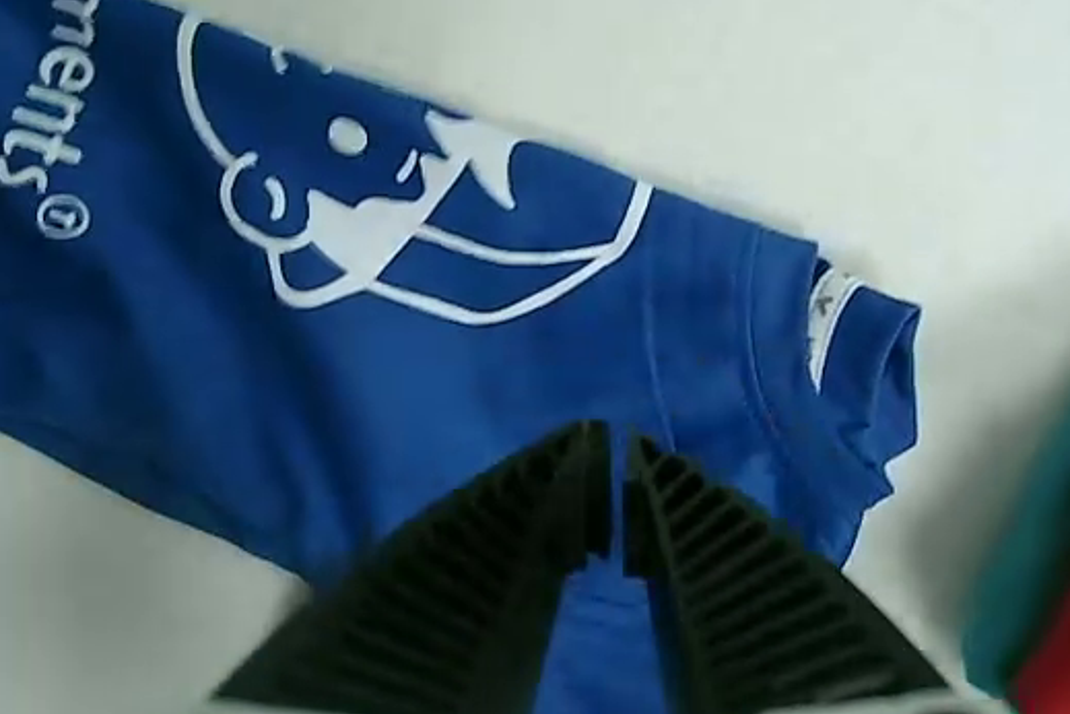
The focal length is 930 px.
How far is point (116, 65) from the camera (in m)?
0.258
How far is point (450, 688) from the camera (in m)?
0.084
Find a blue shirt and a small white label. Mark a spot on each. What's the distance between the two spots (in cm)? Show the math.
Blue shirt: at (289, 294), depth ≈ 25.6 cm
Small white label: at (833, 289), depth ≈ 27.0 cm
Gap across the image ≈ 15.2 cm
Depth gap = 27.0 - 25.6 = 1.4 cm
Straight-line distance = sqrt(gap across the image^2 + depth gap^2) = sqrt(15.2^2 + 1.4^2) = 15.3 cm
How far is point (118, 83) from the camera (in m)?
0.258
